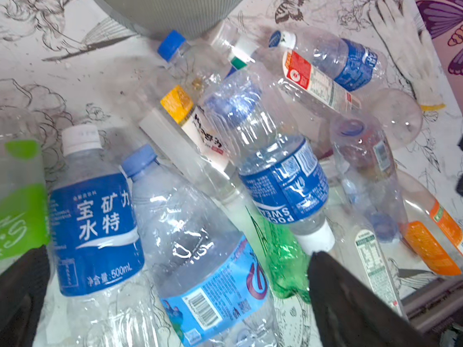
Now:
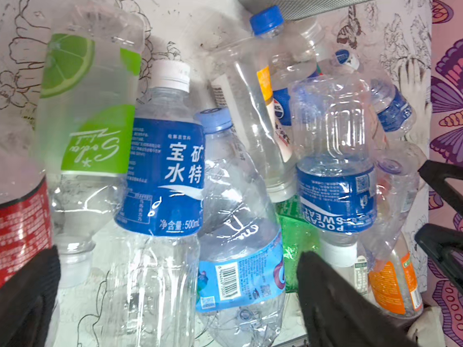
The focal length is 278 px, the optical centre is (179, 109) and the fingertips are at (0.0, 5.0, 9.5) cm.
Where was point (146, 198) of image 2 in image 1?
[70, 262]
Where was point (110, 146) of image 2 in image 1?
[17, 230]
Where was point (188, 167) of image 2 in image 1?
[100, 220]
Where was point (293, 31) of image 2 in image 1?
[202, 43]
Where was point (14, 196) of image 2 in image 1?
out of view
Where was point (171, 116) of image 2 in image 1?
[76, 180]
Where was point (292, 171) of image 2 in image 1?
[236, 176]
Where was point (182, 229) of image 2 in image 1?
[109, 280]
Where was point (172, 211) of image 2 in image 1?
[93, 266]
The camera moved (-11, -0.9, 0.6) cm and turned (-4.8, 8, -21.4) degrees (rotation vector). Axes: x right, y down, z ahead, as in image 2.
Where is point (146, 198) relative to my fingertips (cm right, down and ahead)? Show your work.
Same point in image 1: (70, 262)
Lens distortion: small
Corrected for the turn = (70, 262) rotated by (4.8, -8, 21.4) degrees = (-20, 185)
Parallax in x = -20 - 146 = -166 px
Pixels from centre = -20 - 179 = -199 px
Depth = (focal length * move right - pixels from centre * move ahead) / parallax = (278 * (-11) - (-199) * 0.6) / (-166) = (-3058 - (-119.4)) / (-166) = -2938.6 / (-166) = 17.7 cm
Right of the camera ≈ -2.1 cm
Down from the camera ≈ 5.3 cm
Offset = (right, down, depth) - fingertips = (-2.1, 5.3, 17.7) - (0.0, 5.0, 9.5) = (-2.1, 0.3, 8.2) cm
Is that point where the fingertips would close? no
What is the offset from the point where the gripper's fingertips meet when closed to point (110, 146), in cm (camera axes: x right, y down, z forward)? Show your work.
Same point in image 1: (17, 230)
Lens distortion: small
Corrected for the turn = (17, 230) rotated by (4.8, -8, 21.4) degrees = (-67, 136)
Parallax in x = -67 - 110 = -177 px
Pixels from centre = -67 - 179 = -246 px
Depth = (focal length * move right - pixels from centre * move ahead) / parallax = (278 * (-11) - (-246) * 0.6) / (-177) = (-3058 - (-147.6)) / (-177) = -2910.4 / (-177) = 16.4 cm
Right of the camera = (x - centre x) * depth / focal length = (110 - 179) * 16.4 / 278 = -4.1 cm
Down from the camera = (y - centre y) * depth / focal length = (146 - 109) * 16.4 / 278 = 2.2 cm
Offset = (right, down, depth) - fingertips = (-4.1, 2.2, 16.4) - (0.0, 5.0, 9.5) = (-4.1, -2.8, 6.9) cm
Is that point where the fingertips would close? no
